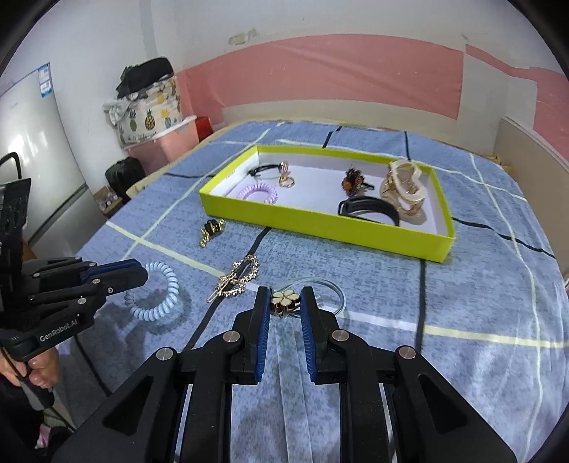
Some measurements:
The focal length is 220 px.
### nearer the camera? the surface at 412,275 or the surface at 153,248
The surface at 412,275 sits closer.

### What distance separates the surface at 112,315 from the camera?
Roughly 16.3 centimetres.

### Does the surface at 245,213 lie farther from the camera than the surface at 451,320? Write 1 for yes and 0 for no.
1

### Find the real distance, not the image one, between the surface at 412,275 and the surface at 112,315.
It comes to 29.3 centimetres.

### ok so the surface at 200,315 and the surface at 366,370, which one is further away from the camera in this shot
That would be the surface at 200,315.

